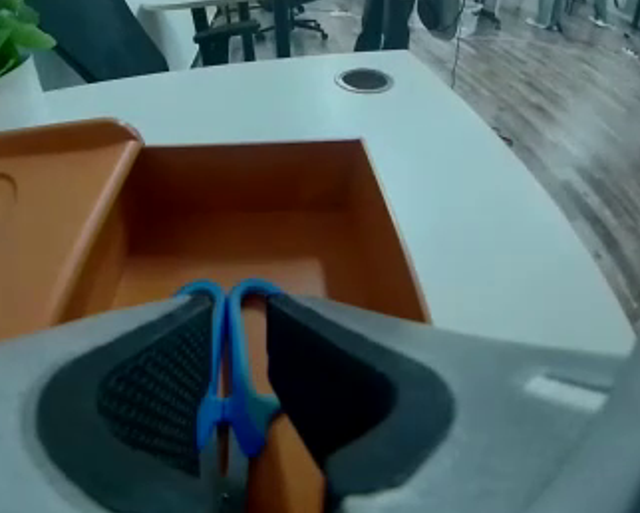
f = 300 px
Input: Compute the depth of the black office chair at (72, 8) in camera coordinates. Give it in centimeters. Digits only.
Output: 36.5
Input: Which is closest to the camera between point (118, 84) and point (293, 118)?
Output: point (293, 118)
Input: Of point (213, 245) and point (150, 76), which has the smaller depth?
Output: point (213, 245)
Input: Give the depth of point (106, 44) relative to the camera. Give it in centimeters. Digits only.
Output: 48.1
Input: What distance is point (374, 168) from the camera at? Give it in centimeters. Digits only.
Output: 14.3
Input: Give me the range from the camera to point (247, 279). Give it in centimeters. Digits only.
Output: 15.2
